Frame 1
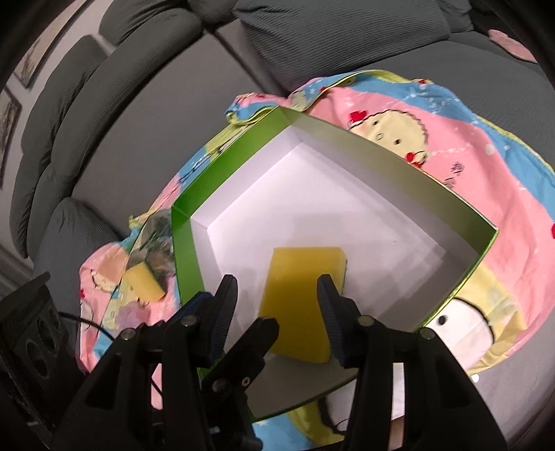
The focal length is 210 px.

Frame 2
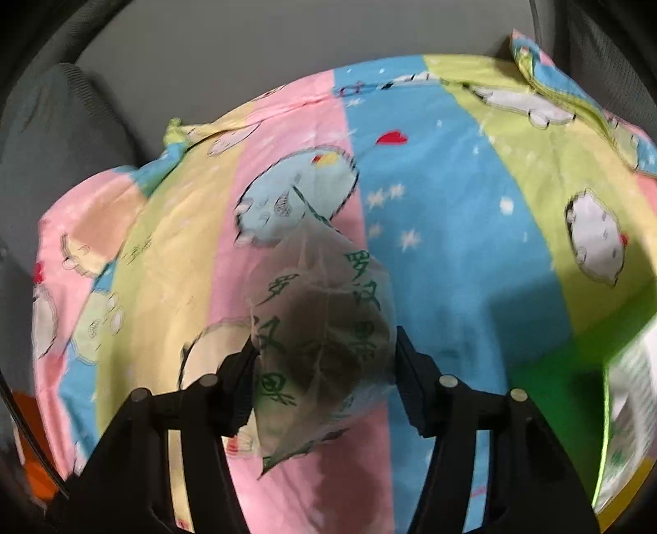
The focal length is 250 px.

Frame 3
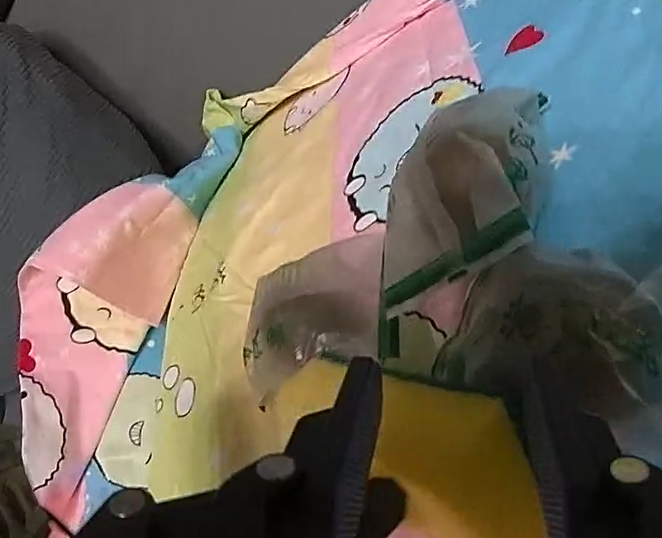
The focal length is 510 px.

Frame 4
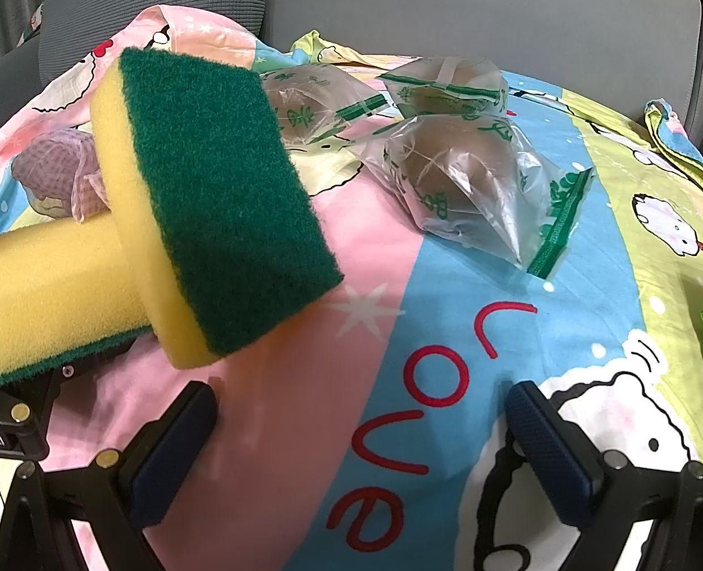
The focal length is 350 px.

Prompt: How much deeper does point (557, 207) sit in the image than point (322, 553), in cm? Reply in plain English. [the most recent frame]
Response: The additional distance from the camera to point (557, 207), beyond point (322, 553), is 4.8 cm.

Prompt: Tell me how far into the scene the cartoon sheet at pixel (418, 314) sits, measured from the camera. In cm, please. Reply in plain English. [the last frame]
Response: The cartoon sheet at pixel (418, 314) appears at a camera distance of 12.7 cm.

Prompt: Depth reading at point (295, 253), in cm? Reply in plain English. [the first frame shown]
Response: The camera sees point (295, 253) at a depth of 18.4 cm.

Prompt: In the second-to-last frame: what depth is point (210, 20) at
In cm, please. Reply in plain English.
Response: Point (210, 20) appears at a camera distance of 46.7 cm.

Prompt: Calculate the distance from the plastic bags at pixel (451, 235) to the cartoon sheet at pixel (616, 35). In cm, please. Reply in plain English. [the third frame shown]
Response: The direct distance between the plastic bags at pixel (451, 235) and the cartoon sheet at pixel (616, 35) works out to 15.9 cm.

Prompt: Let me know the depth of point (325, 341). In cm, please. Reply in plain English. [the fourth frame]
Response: Point (325, 341) sits 12.1 cm from the camera.

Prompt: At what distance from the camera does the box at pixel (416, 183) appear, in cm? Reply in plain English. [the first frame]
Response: The box at pixel (416, 183) sits 12.6 cm from the camera.

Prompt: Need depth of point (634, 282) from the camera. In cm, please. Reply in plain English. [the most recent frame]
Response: From the lens, point (634, 282) is about 13.6 cm away.

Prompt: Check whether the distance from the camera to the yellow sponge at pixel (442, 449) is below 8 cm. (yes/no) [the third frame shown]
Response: no

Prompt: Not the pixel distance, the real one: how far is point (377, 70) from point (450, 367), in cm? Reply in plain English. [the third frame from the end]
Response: Taking depth into account, point (377, 70) and point (450, 367) are 31.7 cm apart.

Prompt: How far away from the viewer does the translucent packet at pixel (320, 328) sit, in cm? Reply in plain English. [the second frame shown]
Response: The estimated depth of the translucent packet at pixel (320, 328) from the camera is 8.9 cm.

